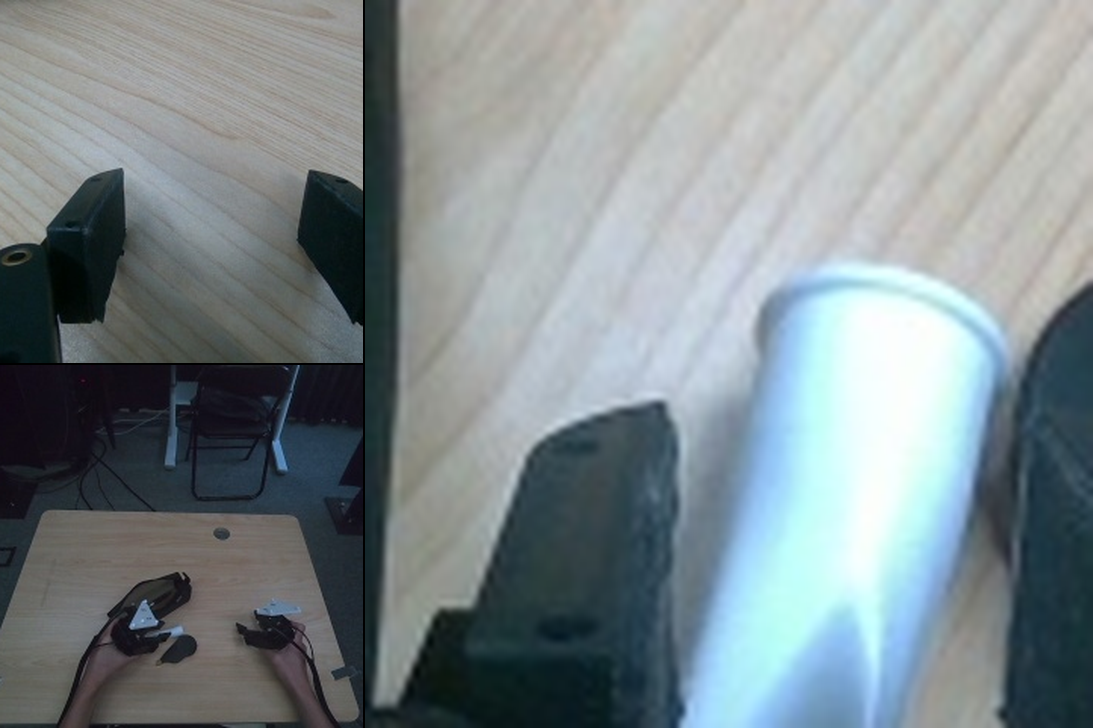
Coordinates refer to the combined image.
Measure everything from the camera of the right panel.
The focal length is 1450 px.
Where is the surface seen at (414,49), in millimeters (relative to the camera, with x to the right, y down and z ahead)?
(-42, -42, 199)

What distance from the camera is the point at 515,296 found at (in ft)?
0.572

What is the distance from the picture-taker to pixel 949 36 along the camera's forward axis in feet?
0.658

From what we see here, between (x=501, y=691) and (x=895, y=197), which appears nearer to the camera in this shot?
(x=501, y=691)

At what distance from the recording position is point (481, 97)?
0.194m

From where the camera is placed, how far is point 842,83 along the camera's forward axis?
0.195 m

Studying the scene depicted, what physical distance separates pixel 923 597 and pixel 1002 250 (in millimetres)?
61

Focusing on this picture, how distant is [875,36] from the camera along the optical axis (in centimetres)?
20.1

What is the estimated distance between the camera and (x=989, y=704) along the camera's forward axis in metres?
0.144

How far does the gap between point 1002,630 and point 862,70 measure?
8.3 centimetres

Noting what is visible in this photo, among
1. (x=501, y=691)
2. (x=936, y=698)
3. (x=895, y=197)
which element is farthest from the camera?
(x=895, y=197)

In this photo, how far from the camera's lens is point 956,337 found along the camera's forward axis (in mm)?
140

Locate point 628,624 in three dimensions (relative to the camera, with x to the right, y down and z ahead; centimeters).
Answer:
(-0.5, 1.4, 7.8)

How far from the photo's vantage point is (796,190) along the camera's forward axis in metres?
0.184

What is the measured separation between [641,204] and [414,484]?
0.047 m

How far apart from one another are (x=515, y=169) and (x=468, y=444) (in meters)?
0.041

